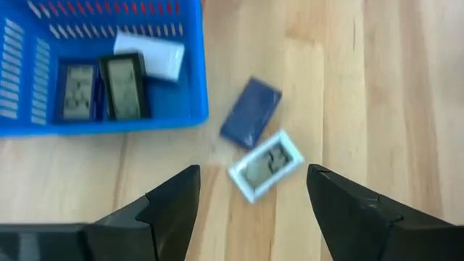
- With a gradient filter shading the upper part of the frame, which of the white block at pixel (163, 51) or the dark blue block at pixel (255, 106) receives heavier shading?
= the white block
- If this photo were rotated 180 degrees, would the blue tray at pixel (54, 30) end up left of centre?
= no
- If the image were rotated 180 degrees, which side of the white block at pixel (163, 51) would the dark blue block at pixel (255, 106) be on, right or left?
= left
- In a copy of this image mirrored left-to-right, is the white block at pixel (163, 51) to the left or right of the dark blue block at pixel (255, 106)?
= right
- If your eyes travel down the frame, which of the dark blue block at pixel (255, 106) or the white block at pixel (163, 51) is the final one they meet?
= the dark blue block
